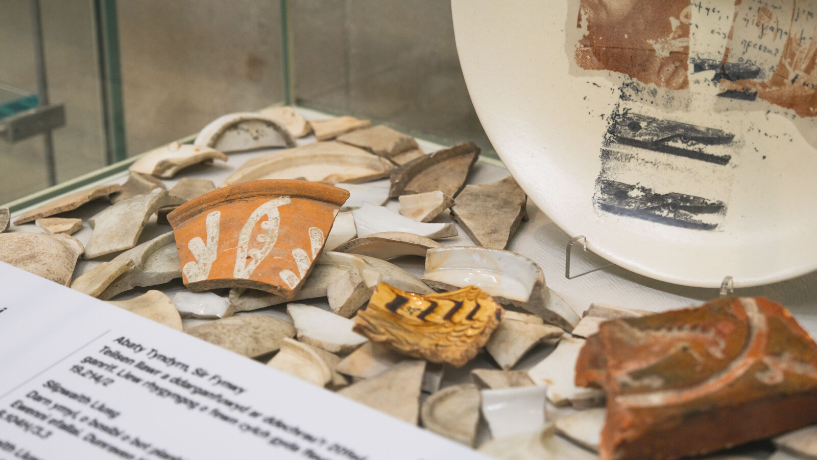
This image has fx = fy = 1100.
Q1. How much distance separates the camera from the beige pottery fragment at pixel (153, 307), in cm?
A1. 56.1 cm

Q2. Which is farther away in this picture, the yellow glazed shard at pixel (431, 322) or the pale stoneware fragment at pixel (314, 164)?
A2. the pale stoneware fragment

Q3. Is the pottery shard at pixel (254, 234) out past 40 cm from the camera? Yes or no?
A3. yes

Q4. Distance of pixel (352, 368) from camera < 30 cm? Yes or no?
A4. no

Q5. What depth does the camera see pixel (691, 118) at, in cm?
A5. 58.6 cm

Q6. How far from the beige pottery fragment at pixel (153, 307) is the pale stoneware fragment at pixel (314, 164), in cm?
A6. 21.6 cm

